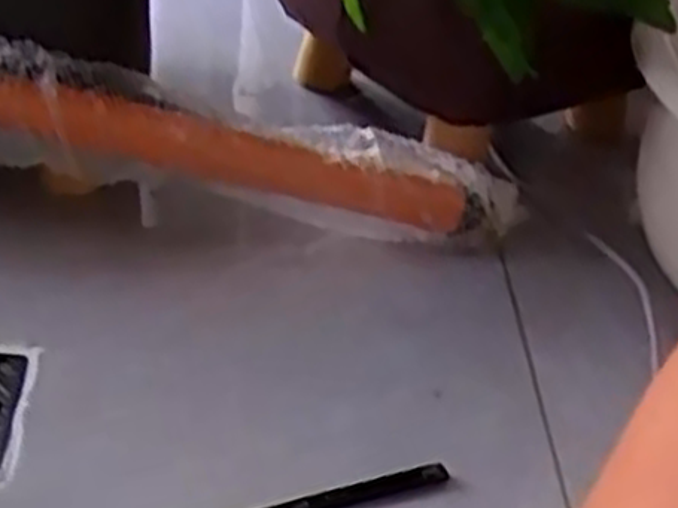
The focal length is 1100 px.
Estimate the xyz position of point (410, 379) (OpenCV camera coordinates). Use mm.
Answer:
(41, 72, 640)

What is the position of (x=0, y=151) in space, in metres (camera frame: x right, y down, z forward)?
(-0.204, -0.062, 0.652)

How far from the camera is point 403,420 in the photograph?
60.9 cm

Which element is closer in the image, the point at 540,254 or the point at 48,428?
the point at 48,428

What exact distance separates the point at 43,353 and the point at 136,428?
77mm

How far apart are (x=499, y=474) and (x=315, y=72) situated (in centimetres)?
41.3

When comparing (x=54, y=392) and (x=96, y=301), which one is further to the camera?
(x=96, y=301)

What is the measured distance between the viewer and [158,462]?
57.3 cm

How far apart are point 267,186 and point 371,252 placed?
9.1 centimetres

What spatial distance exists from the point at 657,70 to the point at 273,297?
0.889ft

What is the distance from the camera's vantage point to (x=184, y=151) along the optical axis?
66.8 cm

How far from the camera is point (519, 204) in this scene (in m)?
0.750

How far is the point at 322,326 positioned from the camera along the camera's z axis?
2.258 ft

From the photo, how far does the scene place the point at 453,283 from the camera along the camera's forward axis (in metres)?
0.738

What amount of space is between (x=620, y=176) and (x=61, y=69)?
0.551m

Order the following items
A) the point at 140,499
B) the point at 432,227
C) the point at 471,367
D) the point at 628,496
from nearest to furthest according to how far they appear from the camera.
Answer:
the point at 628,496, the point at 140,499, the point at 471,367, the point at 432,227

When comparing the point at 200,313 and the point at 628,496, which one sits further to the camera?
the point at 200,313

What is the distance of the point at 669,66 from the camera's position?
65.3 centimetres

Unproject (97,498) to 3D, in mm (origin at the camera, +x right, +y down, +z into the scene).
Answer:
(-122, 124, 547)

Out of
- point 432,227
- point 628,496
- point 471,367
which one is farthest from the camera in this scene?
point 432,227

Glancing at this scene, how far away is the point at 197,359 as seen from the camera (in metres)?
0.655

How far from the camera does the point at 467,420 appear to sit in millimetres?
611

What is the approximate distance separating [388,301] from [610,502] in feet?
1.511
